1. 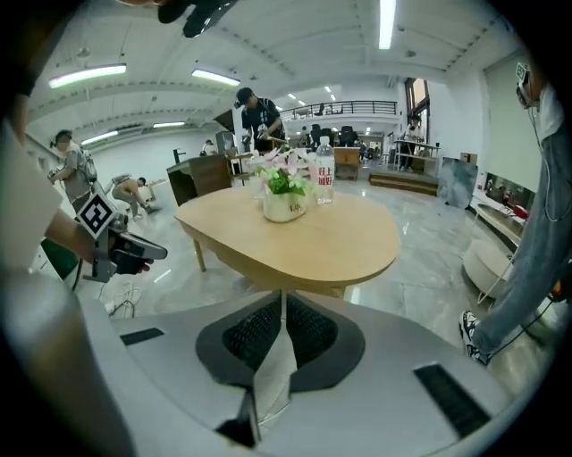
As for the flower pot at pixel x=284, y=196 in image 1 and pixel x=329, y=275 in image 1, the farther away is the flower pot at pixel x=284, y=196 in image 1.
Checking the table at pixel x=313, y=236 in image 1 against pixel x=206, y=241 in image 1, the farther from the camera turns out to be pixel x=206, y=241 in image 1.
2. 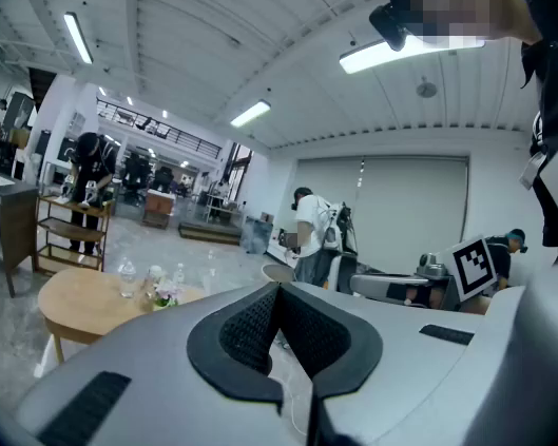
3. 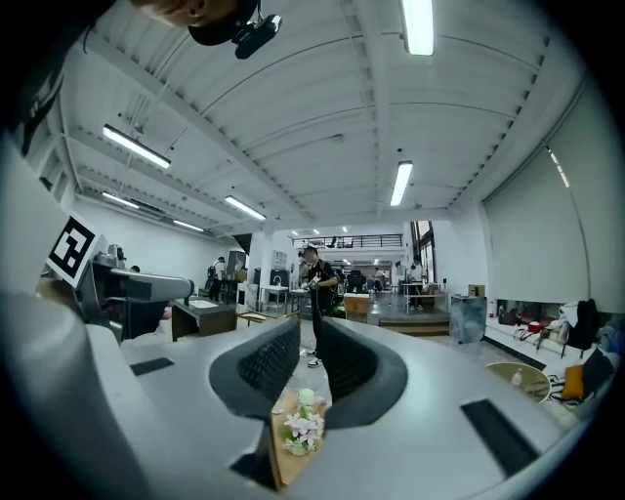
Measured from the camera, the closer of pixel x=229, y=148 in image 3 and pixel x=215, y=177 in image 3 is pixel x=229, y=148 in image 3.
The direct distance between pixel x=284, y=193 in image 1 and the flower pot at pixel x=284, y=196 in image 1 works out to 0.4 inches.
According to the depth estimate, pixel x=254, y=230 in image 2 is 142.5 inches from the camera.
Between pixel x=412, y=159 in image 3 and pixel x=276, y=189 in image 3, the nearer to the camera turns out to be pixel x=412, y=159 in image 3.
